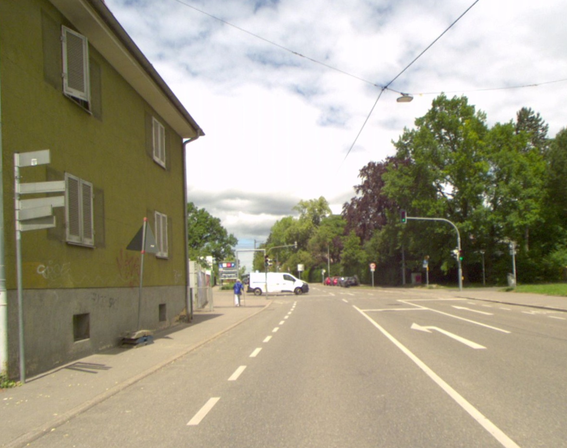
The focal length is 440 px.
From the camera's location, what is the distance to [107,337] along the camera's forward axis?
9.64 meters

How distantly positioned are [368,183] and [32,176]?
6482 centimetres

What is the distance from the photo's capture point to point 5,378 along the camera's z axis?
659 cm

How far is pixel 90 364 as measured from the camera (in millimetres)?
8648

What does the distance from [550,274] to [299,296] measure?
26225 mm

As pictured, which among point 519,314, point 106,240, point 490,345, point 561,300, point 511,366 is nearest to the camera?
point 511,366

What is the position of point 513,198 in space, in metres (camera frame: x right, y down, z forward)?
(20.04, -2.19, 36.62)

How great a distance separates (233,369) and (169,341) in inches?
169

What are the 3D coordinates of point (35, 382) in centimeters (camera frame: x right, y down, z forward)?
(-400, 261, 721)

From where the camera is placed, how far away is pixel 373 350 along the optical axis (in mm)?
9150

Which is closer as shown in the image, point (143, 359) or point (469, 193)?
point (143, 359)

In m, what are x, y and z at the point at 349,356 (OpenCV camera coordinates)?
(1.38, 2.74, 8.63)

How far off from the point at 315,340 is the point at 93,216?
5.86m

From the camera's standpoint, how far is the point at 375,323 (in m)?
14.0

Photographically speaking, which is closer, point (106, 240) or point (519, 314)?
point (106, 240)

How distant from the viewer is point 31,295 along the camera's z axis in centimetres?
737

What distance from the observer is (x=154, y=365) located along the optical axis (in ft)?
28.3

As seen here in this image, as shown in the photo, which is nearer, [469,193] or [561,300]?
[561,300]

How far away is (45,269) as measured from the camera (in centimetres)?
782

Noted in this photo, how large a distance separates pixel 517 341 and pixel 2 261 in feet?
33.7

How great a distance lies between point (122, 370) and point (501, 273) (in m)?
40.0

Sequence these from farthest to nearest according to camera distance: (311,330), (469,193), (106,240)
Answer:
(469,193), (311,330), (106,240)

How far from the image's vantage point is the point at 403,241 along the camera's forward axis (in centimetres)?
4457
